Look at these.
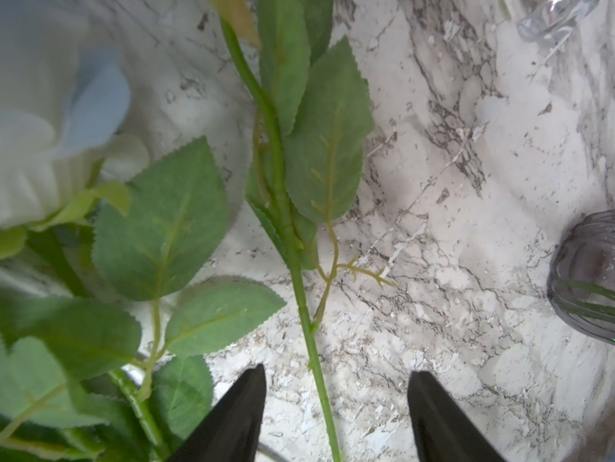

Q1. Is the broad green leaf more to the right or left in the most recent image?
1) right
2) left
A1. 2

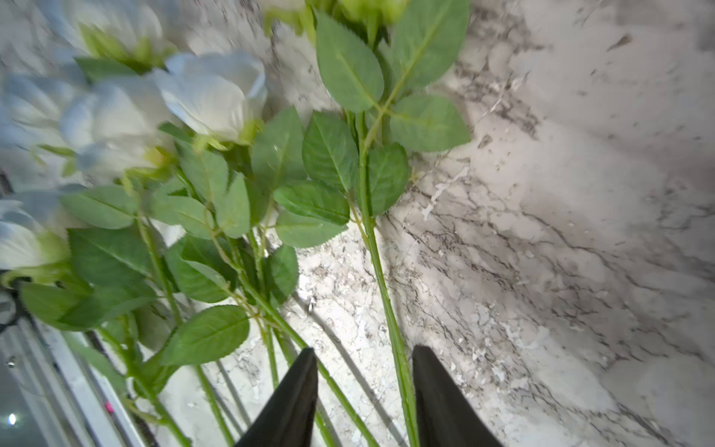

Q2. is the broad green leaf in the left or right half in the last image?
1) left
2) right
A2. 1

